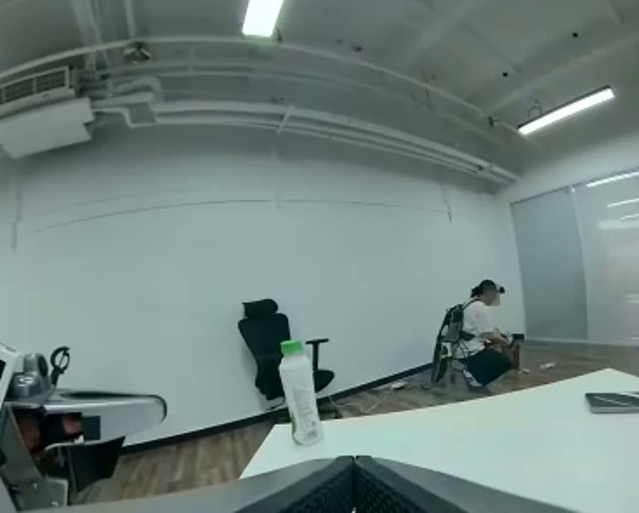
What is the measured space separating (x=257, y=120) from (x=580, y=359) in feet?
14.073

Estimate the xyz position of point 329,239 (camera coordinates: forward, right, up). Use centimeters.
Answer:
(277.6, 9.7, 18.2)

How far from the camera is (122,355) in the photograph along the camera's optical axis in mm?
1912

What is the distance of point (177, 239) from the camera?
228.9cm

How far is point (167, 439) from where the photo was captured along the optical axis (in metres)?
1.839

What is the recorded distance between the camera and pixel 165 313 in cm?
211.8

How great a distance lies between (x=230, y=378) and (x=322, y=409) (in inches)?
36.03

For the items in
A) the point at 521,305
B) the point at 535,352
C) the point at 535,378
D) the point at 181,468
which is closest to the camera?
the point at 181,468

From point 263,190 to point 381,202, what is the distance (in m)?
1.350

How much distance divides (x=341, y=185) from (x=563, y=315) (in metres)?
3.716

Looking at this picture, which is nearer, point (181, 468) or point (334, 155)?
point (181, 468)

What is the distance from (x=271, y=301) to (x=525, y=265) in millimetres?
3969

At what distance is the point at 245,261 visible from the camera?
8.020 feet

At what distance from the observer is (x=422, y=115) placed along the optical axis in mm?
3414

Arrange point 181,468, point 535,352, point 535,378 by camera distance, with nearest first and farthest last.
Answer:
point 181,468
point 535,378
point 535,352

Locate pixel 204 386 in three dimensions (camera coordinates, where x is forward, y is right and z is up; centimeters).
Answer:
(207.3, -106.3, -109.6)

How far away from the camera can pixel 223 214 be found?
246.9 cm

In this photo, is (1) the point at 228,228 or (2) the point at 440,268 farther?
(2) the point at 440,268

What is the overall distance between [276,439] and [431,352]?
3.034m

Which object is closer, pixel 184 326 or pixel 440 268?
pixel 184 326

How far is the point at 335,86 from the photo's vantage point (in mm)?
2630

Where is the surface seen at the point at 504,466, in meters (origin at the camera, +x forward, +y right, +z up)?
(0.237, 0.263, -0.288)

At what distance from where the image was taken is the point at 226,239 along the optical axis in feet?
7.974
